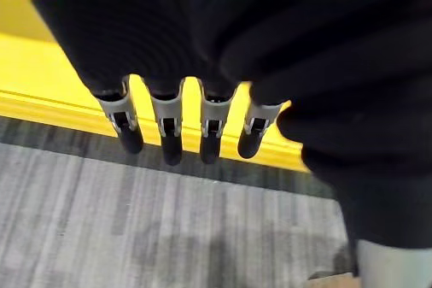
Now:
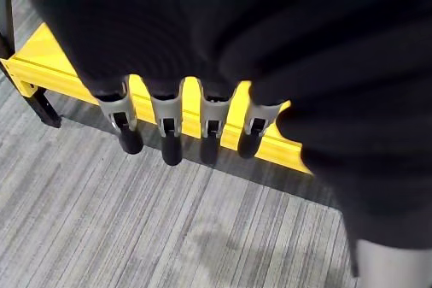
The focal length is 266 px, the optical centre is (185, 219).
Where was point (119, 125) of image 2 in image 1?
on the gripper
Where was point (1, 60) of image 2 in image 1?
out of view
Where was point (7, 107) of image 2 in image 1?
out of view
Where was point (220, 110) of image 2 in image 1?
on the gripper
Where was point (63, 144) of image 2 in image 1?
out of view
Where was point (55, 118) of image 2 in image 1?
out of view
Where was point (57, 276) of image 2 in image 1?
out of view
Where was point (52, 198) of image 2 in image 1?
out of view
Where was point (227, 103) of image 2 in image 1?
on the gripper
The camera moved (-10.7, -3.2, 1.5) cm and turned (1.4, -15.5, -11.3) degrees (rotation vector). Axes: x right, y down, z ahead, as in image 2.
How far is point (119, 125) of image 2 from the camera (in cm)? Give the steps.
Match in image 1: it moves with the camera, so can't triangulate
Depth by eye ≈ 13.8 cm
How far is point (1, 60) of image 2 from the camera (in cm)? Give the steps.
Match in image 1: out of view, so can't triangulate
Depth by eye ≈ 53.3 cm
